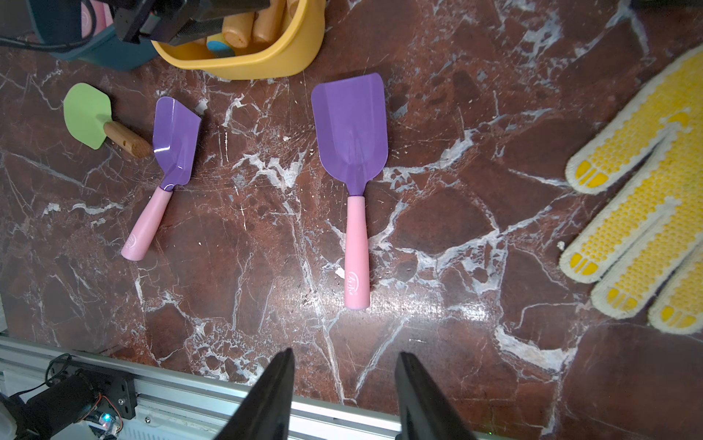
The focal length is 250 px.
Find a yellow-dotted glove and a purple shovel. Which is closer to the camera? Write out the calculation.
Yellow-dotted glove: at (626, 259), depth ≈ 19.4 cm
Purple shovel: at (177, 123), depth ≈ 29.3 cm
Comparison: 19.4 < 29.3
Answer: yellow-dotted glove
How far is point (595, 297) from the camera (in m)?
0.20
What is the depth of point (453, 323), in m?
0.24
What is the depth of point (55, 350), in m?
0.45
